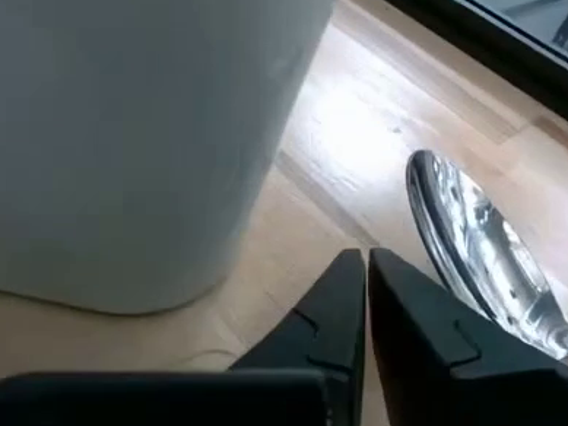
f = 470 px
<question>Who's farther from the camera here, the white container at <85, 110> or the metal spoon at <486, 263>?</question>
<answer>the metal spoon</answer>
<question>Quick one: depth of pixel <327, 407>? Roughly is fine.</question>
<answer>4cm</answer>
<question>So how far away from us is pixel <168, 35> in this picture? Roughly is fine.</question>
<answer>7cm</answer>
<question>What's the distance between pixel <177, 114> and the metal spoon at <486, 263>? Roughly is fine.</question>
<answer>9cm</answer>
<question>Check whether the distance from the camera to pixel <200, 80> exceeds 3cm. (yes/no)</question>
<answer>yes</answer>
